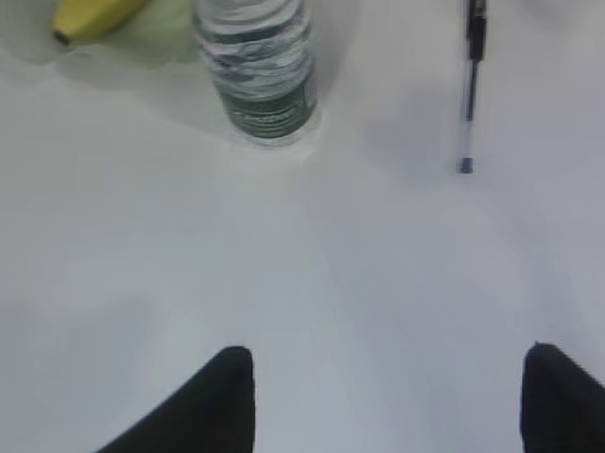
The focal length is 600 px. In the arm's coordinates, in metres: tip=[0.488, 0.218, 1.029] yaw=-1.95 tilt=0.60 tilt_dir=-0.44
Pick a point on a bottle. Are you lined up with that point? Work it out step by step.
Bottle: pixel (263, 62)
Going straight down, the gripper lands at: (363, 377)
Offset right in the image ≈ -0.054 m
Offset up in the image ≈ 0.150 m
Image right, in the arm's axes = (cos(yaw), sin(yaw)) = (cos(-1.95), sin(-1.95)) = (-0.370, -0.929)
Image up, in the arm's axes = (-sin(yaw), cos(yaw)) = (0.929, -0.370)
Move = offset right * image right + offset up * image up = -0.054 * (-0.370, -0.929) + 0.150 * (0.929, -0.370) = (0.159, -0.005) m
Target = tip + move = (0.488, 0.218) + (0.159, -0.005) = (0.647, 0.213) m
Distance to move = sqrt(0.159^2 + (-0.005)^2) = 0.159 m
Lined up (within 0.02 m)? 0.159 >= 0.02, so no
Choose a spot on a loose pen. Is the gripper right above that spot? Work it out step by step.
Loose pen: pixel (474, 69)
Going straight down, the gripper lands at: (363, 377)
Offset right in the image ≈ 0.072 m
Offset up in the image ≈ 0.208 m
Image right, in the arm's axes = (cos(yaw), sin(yaw)) = (cos(-1.95), sin(-1.95)) = (-0.370, -0.929)
Image up, in the arm's axes = (-sin(yaw), cos(yaw)) = (0.929, -0.370)
Move = offset right * image right + offset up * image up = 0.072 * (-0.370, -0.929) + 0.208 * (0.929, -0.370) = (0.167, -0.144) m
Target = tip + move = (0.488, 0.218) + (0.167, -0.144) = (0.655, 0.074) m
Distance to move = sqrt(0.167^2 + (-0.144)^2) = 0.221 m
Lined up (within 0.02 m)? 0.221 >= 0.02, so no
